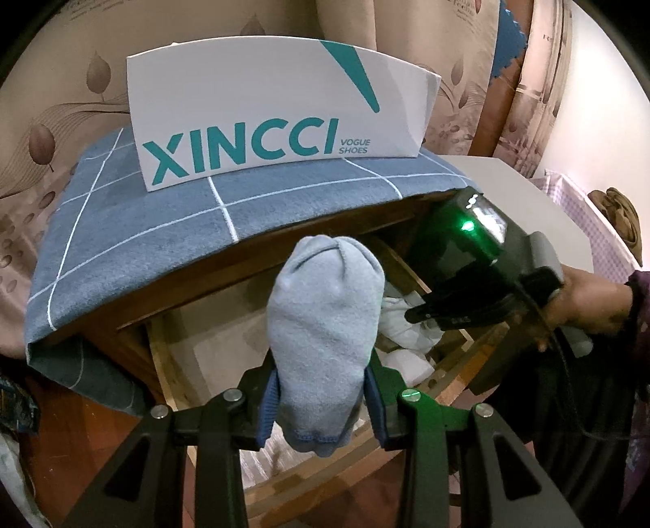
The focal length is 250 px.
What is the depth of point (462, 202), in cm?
17.1
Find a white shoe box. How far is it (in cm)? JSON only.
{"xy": [276, 110], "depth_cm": 16.7}
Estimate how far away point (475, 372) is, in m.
0.220
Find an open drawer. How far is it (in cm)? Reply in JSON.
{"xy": [171, 366], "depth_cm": 26.8}
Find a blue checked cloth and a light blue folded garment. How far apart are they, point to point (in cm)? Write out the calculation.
Blue checked cloth: pixel (142, 244), depth ≈ 11.9 cm
Light blue folded garment: pixel (325, 321), depth ≈ 9.4 cm
Gap across the image ≈ 11.3 cm
Depth gap = 11.9 - 9.4 = 2.5 cm
Distance = sqrt(gap across the image^2 + depth gap^2) = sqrt(11.3^2 + 2.5^2) = 11.6 cm
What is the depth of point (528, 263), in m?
0.153
